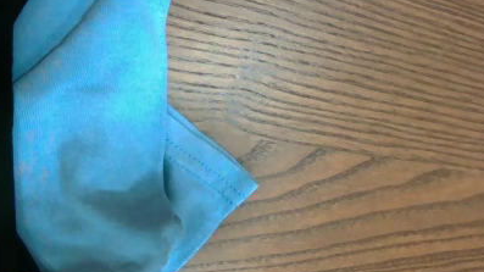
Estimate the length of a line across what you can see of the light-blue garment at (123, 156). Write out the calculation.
Physical size ≈ 8.9 cm
Edges: (14, 156), (229, 156)
Size in the image = 229 − 14 = 215 px
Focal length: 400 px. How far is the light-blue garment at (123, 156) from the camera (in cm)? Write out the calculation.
Distance from the camera = focal length × physical size ÷ size in the image = 400 × 8.9 ÷ 215 = 16.6 cm
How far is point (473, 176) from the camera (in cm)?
23.7
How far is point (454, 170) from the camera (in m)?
0.232
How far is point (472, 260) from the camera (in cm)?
25.1
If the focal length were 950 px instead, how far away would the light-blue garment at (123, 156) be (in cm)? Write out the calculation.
Distance from the camera = focal length × physical size ÷ size in the image = 950 × 8.9 ÷ 215 = 39.3 cm
